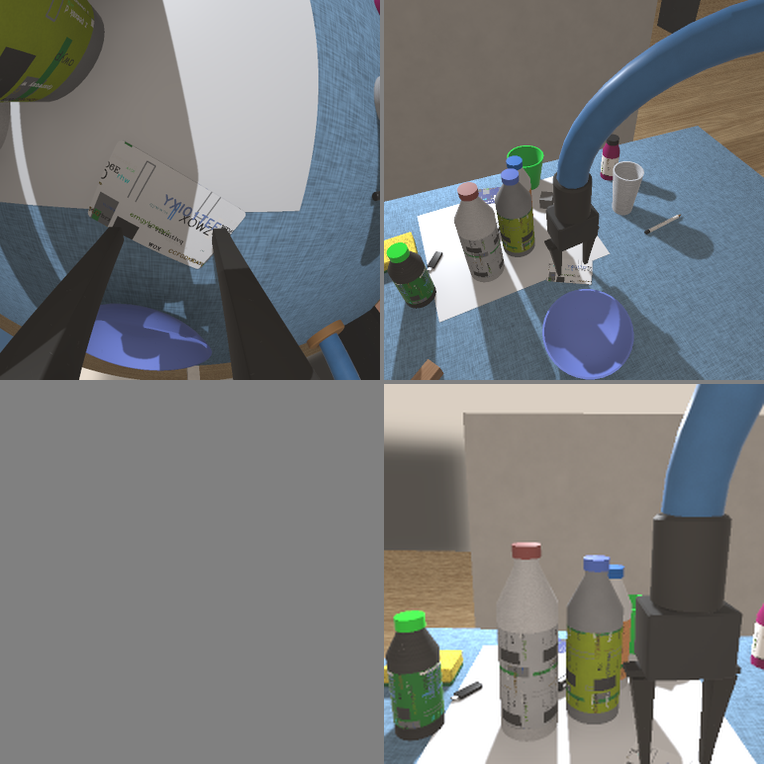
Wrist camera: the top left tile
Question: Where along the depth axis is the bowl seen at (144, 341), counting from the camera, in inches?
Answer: 6.5 in

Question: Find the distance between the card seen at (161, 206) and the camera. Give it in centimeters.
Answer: 10.5 cm

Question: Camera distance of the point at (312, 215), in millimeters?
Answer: 116 mm

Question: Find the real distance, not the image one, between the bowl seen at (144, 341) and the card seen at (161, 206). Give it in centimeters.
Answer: 18.3 cm

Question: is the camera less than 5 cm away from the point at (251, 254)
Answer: no

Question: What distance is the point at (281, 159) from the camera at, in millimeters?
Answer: 99 mm

